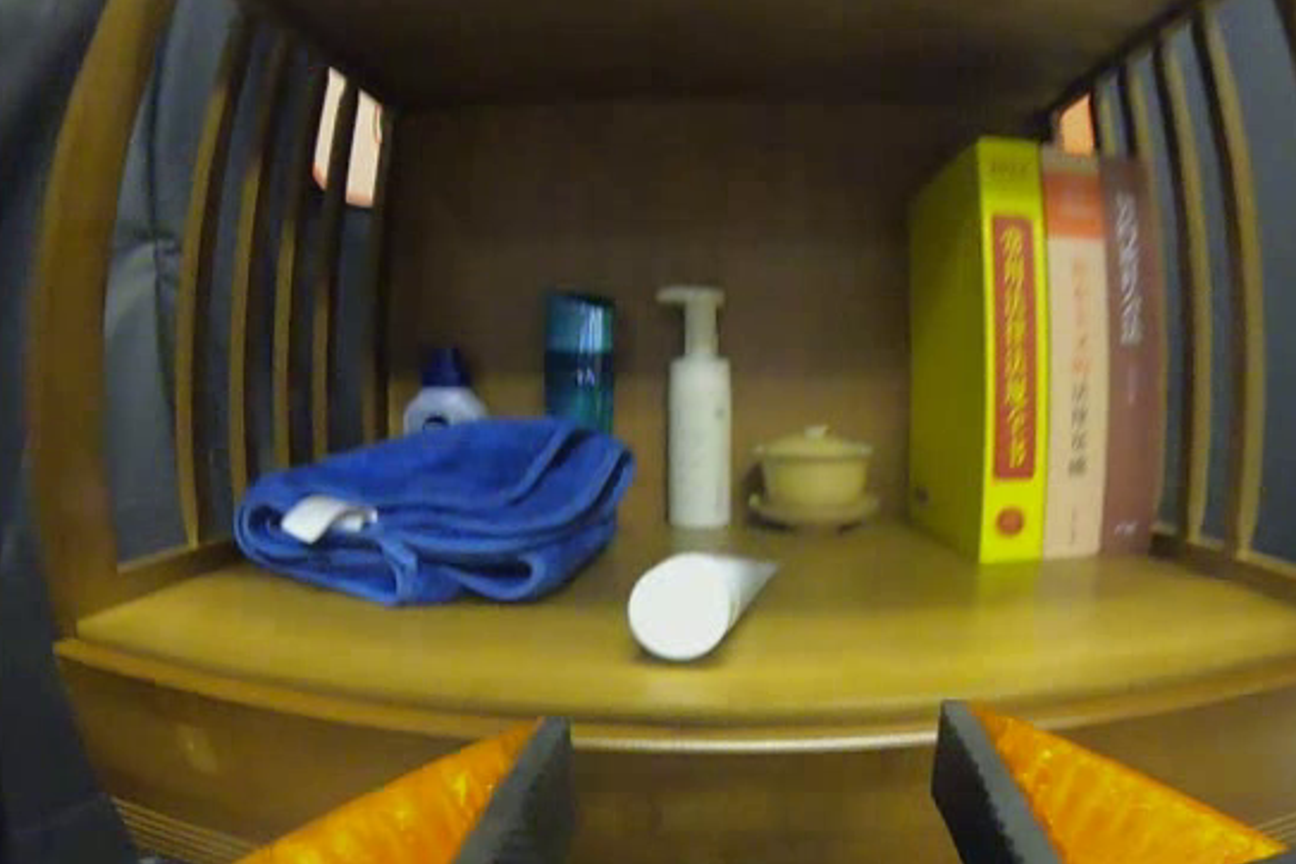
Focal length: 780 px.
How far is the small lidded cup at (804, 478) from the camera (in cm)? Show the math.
Physical size ≈ 9.1 cm
Opposite edges: (748, 478), (869, 478)
Size in the image = 869 - 748 = 121 px
Depth = focal length · physical size / size in the image = 780 · 9.1 / 121 = 58.7 cm
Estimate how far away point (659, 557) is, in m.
0.488
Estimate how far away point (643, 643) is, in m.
0.296
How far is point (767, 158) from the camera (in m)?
0.646
